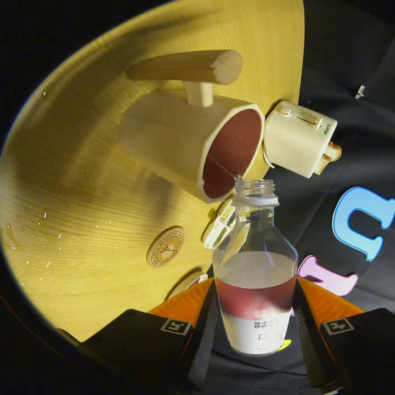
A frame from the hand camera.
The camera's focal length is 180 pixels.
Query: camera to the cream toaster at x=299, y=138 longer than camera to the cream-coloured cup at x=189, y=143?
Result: Yep
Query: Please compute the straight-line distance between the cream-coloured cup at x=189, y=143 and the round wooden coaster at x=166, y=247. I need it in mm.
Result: 230 millimeters
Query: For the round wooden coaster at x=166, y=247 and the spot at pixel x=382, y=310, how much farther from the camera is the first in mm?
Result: 247 millimeters
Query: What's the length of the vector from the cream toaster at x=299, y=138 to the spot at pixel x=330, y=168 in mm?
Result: 453 millimeters
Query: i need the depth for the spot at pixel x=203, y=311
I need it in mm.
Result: 88 millimeters
